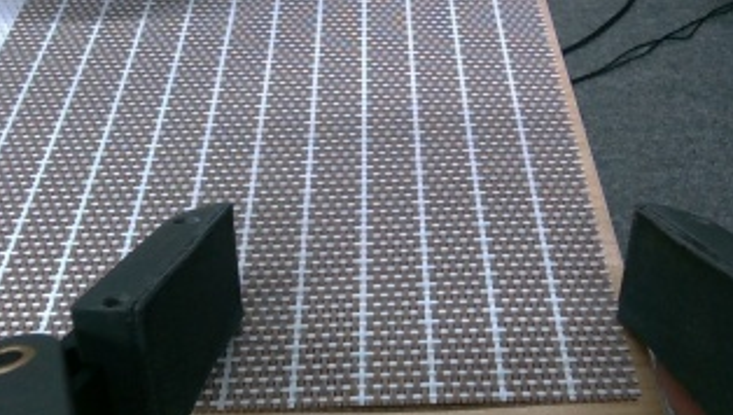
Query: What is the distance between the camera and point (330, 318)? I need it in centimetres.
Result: Close to 10.2 cm.
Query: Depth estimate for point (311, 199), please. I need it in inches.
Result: Roughly 4.6 in from the viewpoint.
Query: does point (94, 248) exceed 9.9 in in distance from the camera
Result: No
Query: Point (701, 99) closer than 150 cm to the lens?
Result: Yes
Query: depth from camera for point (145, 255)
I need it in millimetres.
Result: It's about 72 mm away.
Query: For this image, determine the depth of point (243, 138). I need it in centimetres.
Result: 12.6 cm.
